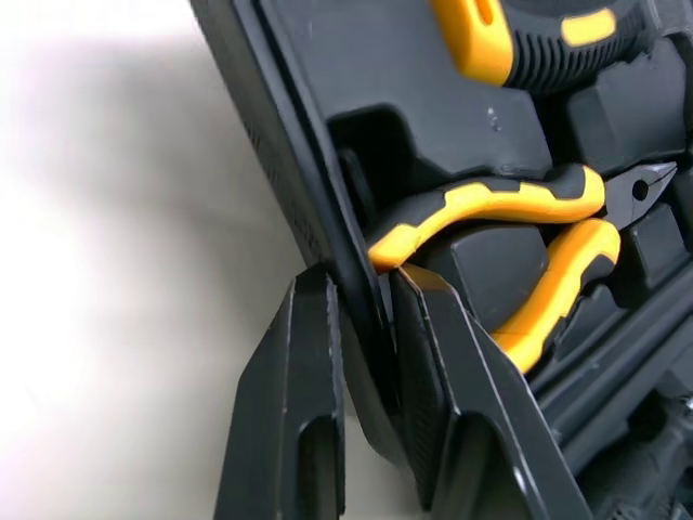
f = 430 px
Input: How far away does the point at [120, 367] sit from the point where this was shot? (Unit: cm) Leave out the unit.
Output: 10.5
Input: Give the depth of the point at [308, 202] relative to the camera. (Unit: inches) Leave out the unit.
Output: 3.2
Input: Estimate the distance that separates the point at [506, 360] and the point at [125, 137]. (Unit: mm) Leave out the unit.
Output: 124
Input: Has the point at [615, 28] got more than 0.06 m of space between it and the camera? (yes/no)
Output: Yes
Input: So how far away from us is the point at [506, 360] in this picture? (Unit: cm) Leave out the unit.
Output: 6.5
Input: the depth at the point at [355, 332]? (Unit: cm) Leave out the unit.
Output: 8.0
